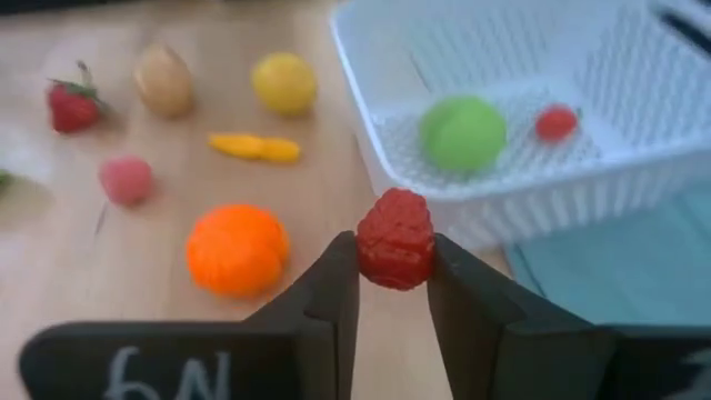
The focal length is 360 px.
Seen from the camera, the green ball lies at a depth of 214 mm.
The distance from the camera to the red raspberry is 91 mm.
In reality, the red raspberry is 20 mm wide.
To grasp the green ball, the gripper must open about 52 mm.
